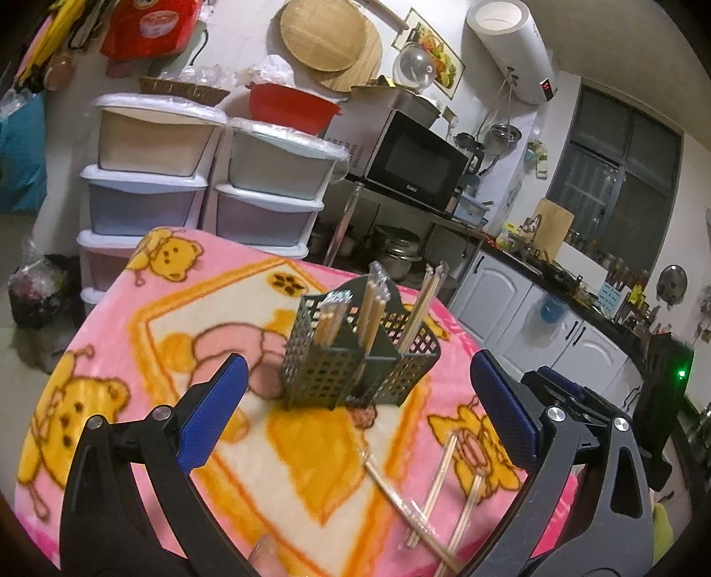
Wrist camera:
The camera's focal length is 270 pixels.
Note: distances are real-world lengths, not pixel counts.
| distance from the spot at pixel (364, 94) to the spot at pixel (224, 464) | 43.6 inches. |
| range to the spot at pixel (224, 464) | 7.9 inches. |
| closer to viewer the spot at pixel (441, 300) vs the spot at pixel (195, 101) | The spot at pixel (195, 101). |
